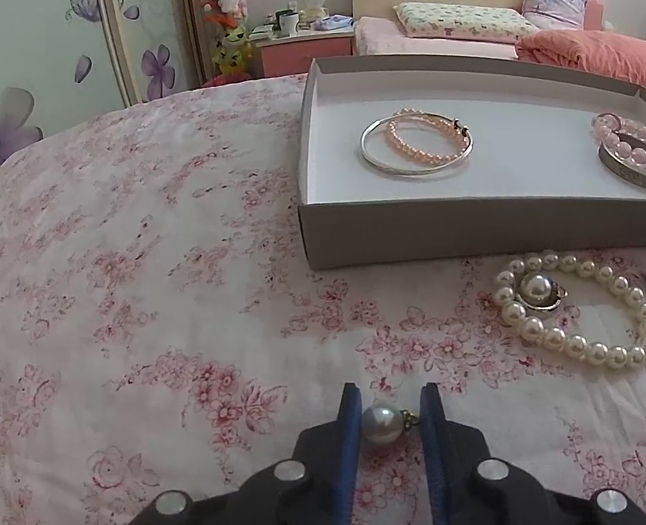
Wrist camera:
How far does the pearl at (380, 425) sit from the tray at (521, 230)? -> 102 millimetres
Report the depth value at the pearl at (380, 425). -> 112 millimetres
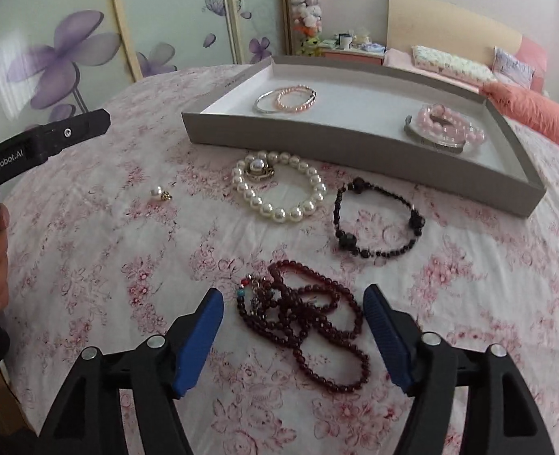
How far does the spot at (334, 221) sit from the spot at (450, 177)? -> 95 millimetres
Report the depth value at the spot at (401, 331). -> 75 millimetres
